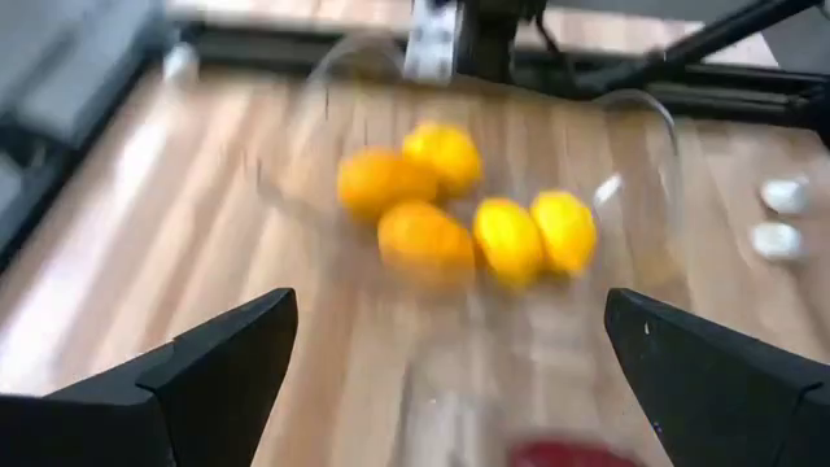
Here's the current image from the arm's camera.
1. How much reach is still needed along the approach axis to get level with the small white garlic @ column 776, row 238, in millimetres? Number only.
235
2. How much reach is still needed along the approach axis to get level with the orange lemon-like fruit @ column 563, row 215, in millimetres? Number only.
205
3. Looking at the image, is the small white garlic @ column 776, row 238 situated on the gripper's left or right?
right
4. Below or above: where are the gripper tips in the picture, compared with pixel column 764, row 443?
above
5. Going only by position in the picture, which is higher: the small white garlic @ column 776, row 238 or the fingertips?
the small white garlic @ column 776, row 238
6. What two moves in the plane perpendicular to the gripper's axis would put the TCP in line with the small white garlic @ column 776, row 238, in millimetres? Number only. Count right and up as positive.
(+293, -65)
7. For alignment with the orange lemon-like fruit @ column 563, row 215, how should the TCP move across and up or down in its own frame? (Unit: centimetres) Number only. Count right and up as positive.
(+9.8, -3.7)
